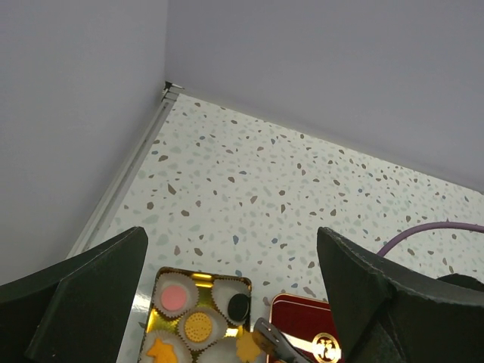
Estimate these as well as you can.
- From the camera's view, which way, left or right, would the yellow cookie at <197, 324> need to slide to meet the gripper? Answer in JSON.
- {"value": "right"}
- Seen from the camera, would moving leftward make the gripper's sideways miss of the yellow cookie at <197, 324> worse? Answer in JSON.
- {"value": "no"}
